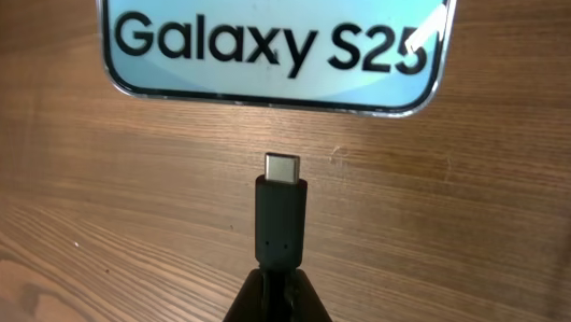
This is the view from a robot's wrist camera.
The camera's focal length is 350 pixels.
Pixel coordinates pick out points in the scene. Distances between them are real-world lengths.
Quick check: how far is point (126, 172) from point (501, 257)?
0.379 m
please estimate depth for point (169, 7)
0.067 m
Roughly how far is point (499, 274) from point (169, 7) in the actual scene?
0.260 m
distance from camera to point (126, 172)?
0.409 m
